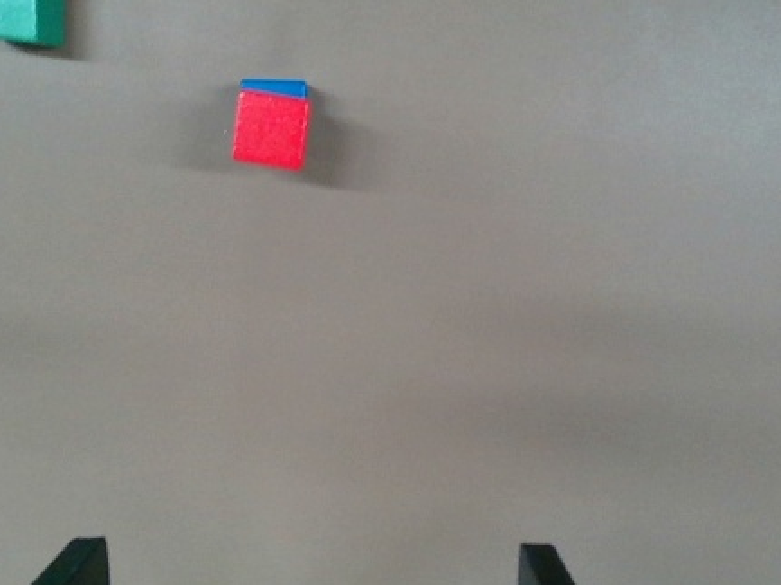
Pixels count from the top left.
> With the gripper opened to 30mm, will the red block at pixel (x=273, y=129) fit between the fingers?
nope
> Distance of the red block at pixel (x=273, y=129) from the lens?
510mm from the camera.
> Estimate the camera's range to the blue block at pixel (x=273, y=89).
It's roughly 523mm from the lens.
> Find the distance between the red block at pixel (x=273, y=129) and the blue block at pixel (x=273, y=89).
roughly 36mm
